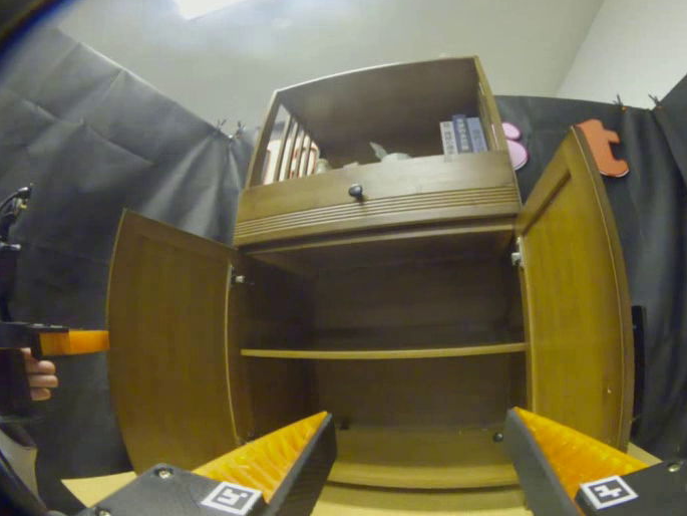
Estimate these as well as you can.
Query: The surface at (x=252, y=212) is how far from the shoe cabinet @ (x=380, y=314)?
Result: approximately 42.6 centimeters
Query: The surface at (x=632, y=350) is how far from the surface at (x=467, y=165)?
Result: approximately 41.8 centimeters
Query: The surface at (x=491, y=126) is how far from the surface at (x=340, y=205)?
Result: approximately 39.0 centimeters
